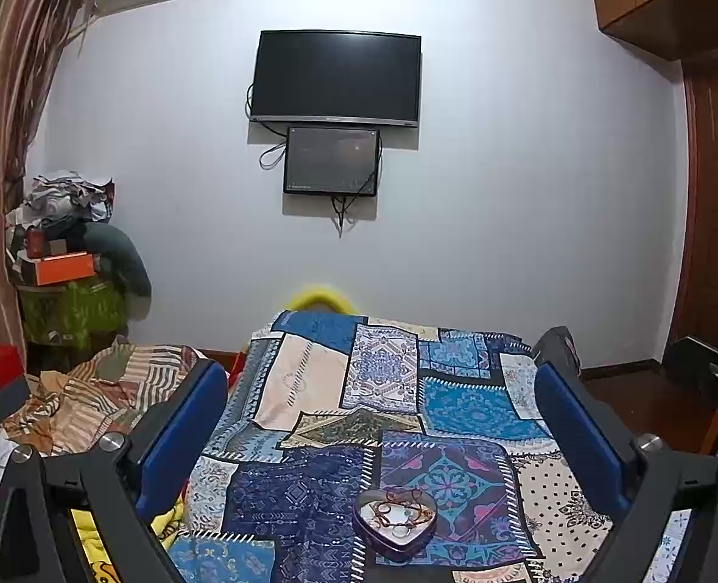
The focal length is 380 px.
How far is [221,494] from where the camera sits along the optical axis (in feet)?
1.507

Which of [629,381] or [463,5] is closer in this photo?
[463,5]

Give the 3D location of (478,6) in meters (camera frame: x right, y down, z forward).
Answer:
(0.573, -1.394, 1.376)

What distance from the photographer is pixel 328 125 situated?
1.461 metres

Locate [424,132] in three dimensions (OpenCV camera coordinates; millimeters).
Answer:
(286, -706, 1541)

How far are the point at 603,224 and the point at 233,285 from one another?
6.261 ft

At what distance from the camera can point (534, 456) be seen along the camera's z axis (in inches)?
19.89

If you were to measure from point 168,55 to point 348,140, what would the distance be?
41.53 inches

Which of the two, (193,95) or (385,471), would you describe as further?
(193,95)

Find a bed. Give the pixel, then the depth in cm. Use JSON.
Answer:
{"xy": [320, 413], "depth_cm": 74.3}

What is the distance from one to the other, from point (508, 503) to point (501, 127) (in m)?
1.602

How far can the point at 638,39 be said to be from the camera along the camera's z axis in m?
1.325

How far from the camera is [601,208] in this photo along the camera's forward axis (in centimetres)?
163.7

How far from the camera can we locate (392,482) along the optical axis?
1.542 feet

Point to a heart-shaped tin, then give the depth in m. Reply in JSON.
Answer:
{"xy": [394, 526], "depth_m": 0.375}

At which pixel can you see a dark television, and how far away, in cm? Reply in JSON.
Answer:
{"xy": [336, 78], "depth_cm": 140.5}

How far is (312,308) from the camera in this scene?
5.578 ft

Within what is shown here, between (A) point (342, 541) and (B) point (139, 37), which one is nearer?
(A) point (342, 541)

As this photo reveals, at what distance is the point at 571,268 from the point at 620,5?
1.492 metres

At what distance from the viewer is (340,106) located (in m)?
1.436
